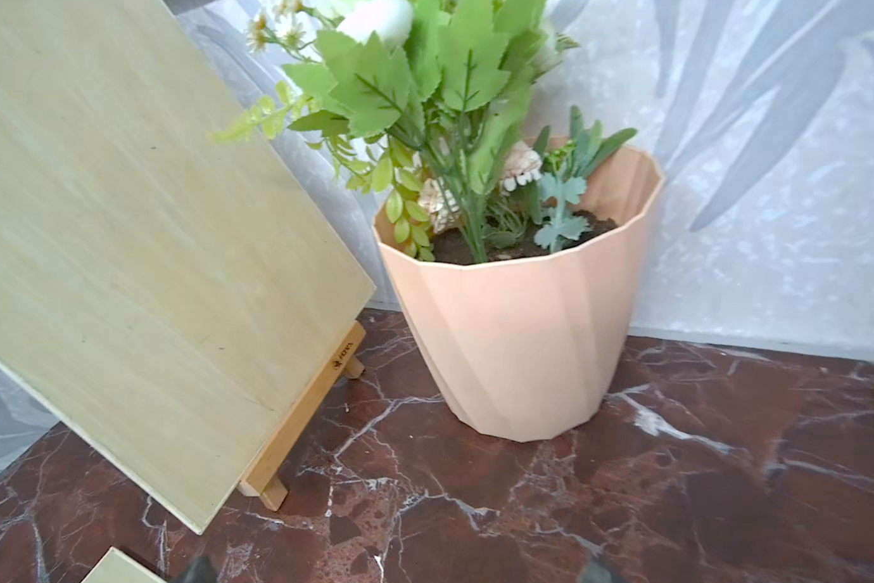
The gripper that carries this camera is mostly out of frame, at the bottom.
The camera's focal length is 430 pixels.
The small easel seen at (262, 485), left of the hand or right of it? Left.
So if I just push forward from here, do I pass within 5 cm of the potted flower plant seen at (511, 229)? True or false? False.
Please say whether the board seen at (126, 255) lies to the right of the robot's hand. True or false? False.
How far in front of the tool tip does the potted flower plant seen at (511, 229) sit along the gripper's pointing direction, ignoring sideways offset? 28.6 cm.
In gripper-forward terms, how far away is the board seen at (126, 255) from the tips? 25.0 cm.
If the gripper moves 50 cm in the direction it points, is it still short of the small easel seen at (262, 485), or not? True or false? False.
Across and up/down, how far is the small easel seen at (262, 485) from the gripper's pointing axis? Left by 10.9 cm, down by 17.0 cm.
